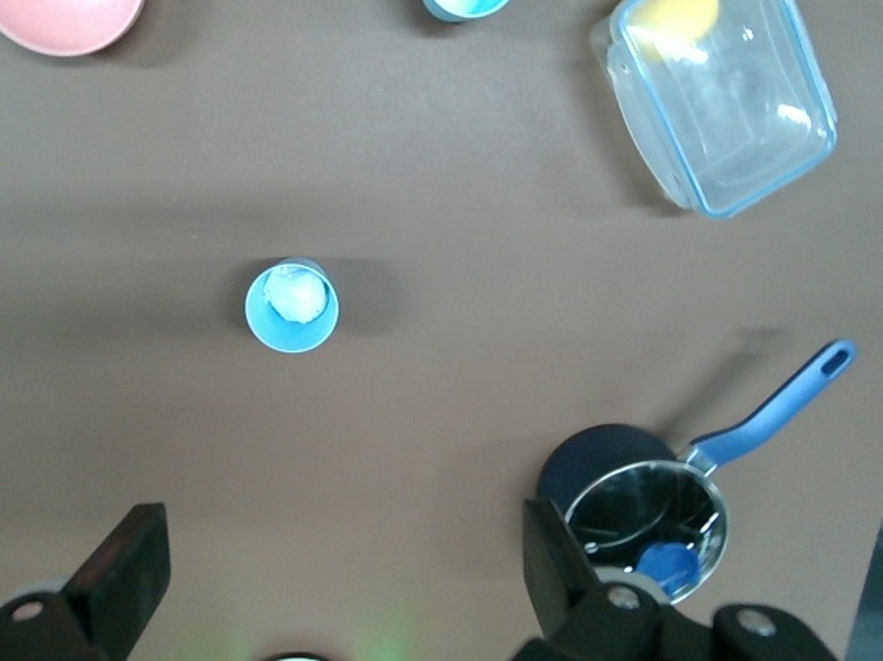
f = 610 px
Could you tell me how far to the left or right the cup at pixel <292, 337> is from the fingers? Report lengths in centimetres. Tell me briefly.
Close to 7.0 centimetres left.
How much further along its pointing direction must the tool tip go to reach the level of the cup at pixel <292, 337>? Report lengths in centimetres. Tell me briefly.
Something like 37.1 centimetres.
